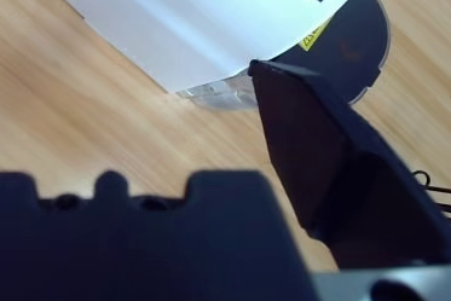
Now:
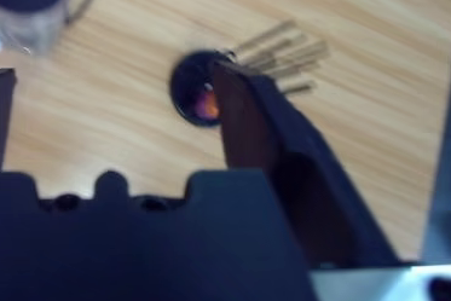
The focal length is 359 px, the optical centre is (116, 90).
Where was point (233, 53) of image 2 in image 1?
[417, 177]
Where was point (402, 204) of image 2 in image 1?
out of view
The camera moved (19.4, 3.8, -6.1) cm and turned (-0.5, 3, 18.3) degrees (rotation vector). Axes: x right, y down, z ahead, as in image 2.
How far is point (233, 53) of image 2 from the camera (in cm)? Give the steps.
Same point in image 1: (417, 177)
Lens distortion: small
With the camera's turn undone = (417, 177) rotated by (0.5, -3, -18.3) degrees = (397, 78)
Parallax in x = 397 - 233 = 164 px
Pixels from centre = 397 - 116 = 281 px
Depth = (focal length · move right - pixels from centre · move ahead) / parallax = (359 · 19.4 - 281 · (-6.1)) / 164 = (6964.6 - (-1714.1)) / 164 = 8678.7 / 164 = 52.9 cm
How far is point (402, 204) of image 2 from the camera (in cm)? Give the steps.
Same point in image 1: out of view, so can't triangulate
Estimated depth ≈ 54.0 cm
